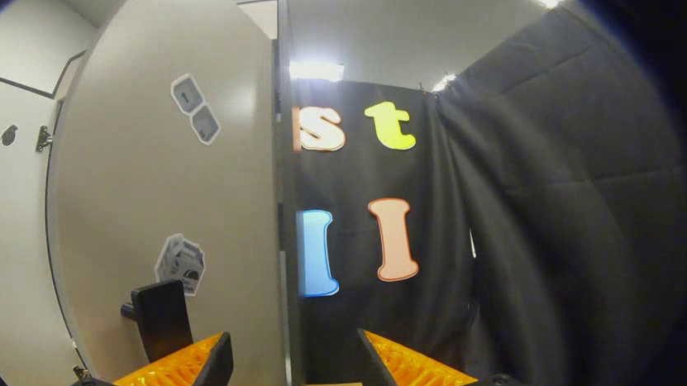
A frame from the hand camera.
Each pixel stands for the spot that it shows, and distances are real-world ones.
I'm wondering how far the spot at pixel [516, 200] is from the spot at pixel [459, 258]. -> About 33.3cm
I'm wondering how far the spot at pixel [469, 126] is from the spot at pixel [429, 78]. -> About 56.7cm
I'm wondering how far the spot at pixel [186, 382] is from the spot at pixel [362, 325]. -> About 82.0cm
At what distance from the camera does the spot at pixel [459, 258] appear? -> About 88.9cm
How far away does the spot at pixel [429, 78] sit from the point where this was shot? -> About 131.3cm
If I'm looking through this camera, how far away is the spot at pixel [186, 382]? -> About 6.4cm
